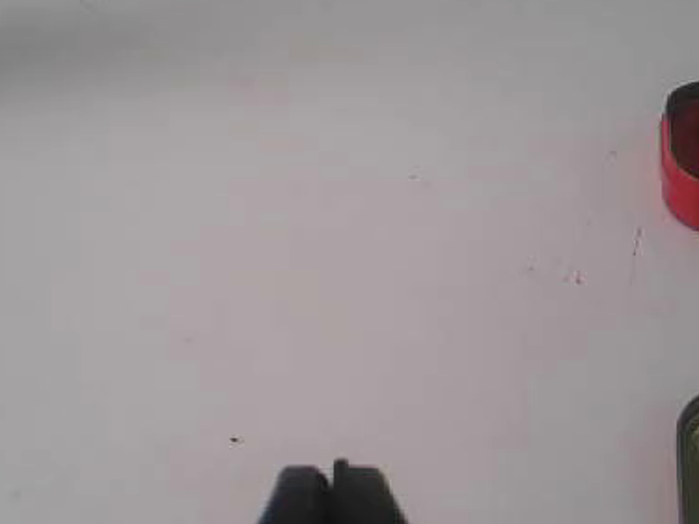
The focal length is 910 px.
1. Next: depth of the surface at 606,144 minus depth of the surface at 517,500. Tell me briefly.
Depth-wise, the surface at 606,144 exceeds the surface at 517,500 by 139 millimeters.
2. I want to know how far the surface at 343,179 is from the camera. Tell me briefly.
Looking through the camera, the surface at 343,179 is about 401 millimeters away.
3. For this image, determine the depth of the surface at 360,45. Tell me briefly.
In this image, the depth of the surface at 360,45 is roughly 494 millimeters.
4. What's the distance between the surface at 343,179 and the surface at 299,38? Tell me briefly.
The surface at 343,179 and the surface at 299,38 are 137 millimeters apart.
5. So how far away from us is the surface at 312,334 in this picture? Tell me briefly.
From the viewpoint of this photo, the surface at 312,334 is 329 millimeters away.
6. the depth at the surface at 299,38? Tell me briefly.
Along the camera's viewing axis, the surface at 299,38 is 505 millimeters out.
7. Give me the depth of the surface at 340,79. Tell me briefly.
The surface at 340,79 is at a depth of 467 millimeters.
